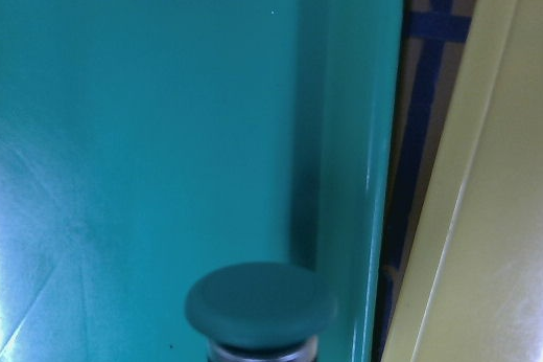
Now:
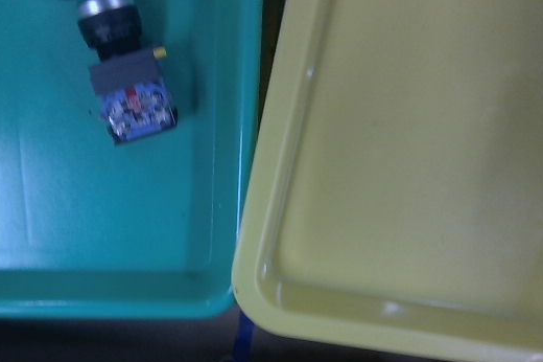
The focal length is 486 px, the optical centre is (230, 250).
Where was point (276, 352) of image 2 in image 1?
out of view
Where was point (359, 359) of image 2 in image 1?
out of view
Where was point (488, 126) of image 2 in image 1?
out of view
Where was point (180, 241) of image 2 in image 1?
out of view
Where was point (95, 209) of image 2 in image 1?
out of view
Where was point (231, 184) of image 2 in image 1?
out of view
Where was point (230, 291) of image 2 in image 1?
out of view
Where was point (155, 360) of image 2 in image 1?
out of view
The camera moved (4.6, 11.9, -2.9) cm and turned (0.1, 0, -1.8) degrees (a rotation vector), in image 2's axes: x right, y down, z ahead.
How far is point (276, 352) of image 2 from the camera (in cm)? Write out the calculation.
In image 1: out of view, so can't triangulate
Estimated depth: about 30.9 cm
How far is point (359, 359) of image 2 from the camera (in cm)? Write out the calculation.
In image 1: out of view, so can't triangulate
Estimated depth: about 31.3 cm
